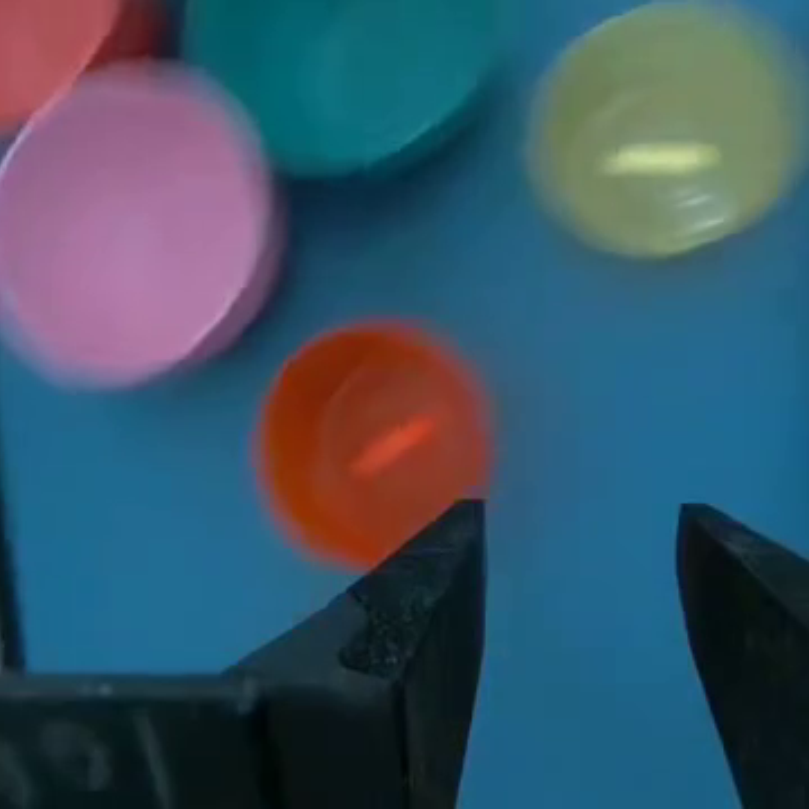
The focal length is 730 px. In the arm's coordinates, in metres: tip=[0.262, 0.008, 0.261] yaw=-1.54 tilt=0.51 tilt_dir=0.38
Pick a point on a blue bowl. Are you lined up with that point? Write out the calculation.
Blue bowl: at (356, 75)
Spot straight below the gripper: (630, 502)
Error right in the picture ≈ -0.151 m
Error up in the picture ≈ 0.246 m
Picture right, in the arm's axes = (cos(yaw), sin(yaw)) = (cos(-1.54), sin(-1.54)) = (0.031, -1.000)
Picture up, in the arm's axes = (-sin(yaw), cos(yaw)) = (1.000, 0.031)
Move = error right * picture right + error up * picture up = -0.151 * (0.031, -1.000) + 0.246 * (1.000, 0.031) = (0.241, 0.159) m
New position = tip + move = (0.262, 0.008) + (0.241, 0.159) = (0.503, 0.167) m
Length of the move = sqrt(0.241^2 + 0.159^2) = 0.289 m
Lined up (within 0.02 m)? 0.289 >= 0.02, so no
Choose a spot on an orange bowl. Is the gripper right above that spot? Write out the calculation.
Orange bowl: at (376, 446)
Spot straight below the gripper: (630, 502)
Error right in the picture ≈ -0.138 m
Error up in the picture ≈ 0.031 m
Picture right, in the arm's axes = (cos(yaw), sin(yaw)) = (cos(-1.54), sin(-1.54)) = (0.031, -1.000)
Picture up, in the arm's axes = (-sin(yaw), cos(yaw)) = (1.000, 0.031)
Move = error right * picture right + error up * picture up = -0.138 * (0.031, -1.000) + 0.031 * (1.000, 0.031) = (0.027, 0.139) m
New position = tip + move = (0.262, 0.008) + (0.027, 0.139) = (0.289, 0.147) m
Length of the move = sqrt(0.027^2 + 0.139^2) = 0.142 m
Lined up (within 0.02 m)? 0.142 >= 0.02, so no
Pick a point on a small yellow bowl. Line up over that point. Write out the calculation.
Small yellow bowl: at (670, 108)
Spot straight below the gripper: (630, 502)
Error right in the picture ≈ 0.027 m
Error up in the picture ≈ 0.212 m
Picture right, in the arm's axes = (cos(yaw), sin(yaw)) = (cos(-1.54), sin(-1.54)) = (0.031, -1.000)
Picture up, in the arm's axes = (-sin(yaw), cos(yaw)) = (1.000, 0.031)
Move = error right * picture right + error up * picture up = 0.027 * (0.031, -1.000) + 0.212 * (1.000, 0.031) = (0.213, -0.020) m
New position = tip + move = (0.262, 0.008) + (0.213, -0.020) = (0.475, -0.012) m
Length of the move = sqrt(0.213^2 + (-0.020)^2) = 0.214 m
Lined up before moving (within 0.02 m)? 0.214 >= 0.02, so no
